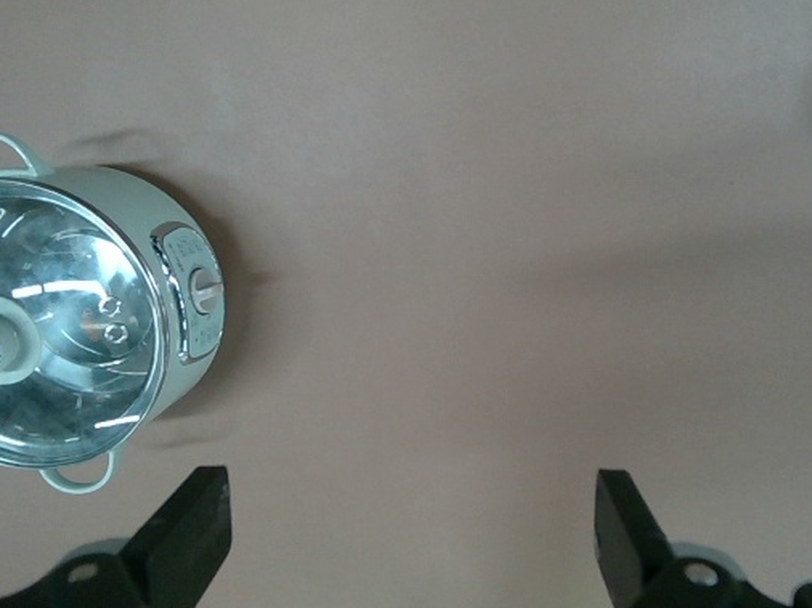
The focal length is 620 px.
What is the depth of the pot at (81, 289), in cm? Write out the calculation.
Actual size ≈ 26.4 cm
Edges: (4, 464), (112, 170)
Apparent size = √((112 − 4)² + (464 − 170)²) = 313 px
Distance = focal length × actual size / apparent size = 620 × 26.4 / 313 = 52.3 cm
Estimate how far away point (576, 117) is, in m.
0.580
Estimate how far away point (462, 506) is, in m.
0.660
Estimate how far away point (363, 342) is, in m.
0.629
